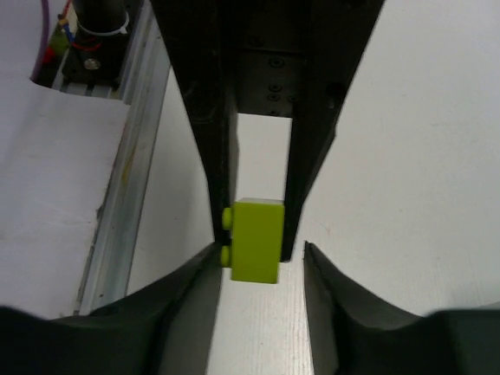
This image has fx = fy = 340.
Side to side, the width of the lime green lego at pixel (256, 218) is about 2.0 cm.
The physical length of the lime green lego at pixel (256, 218) comes to roughly 3.3 cm.
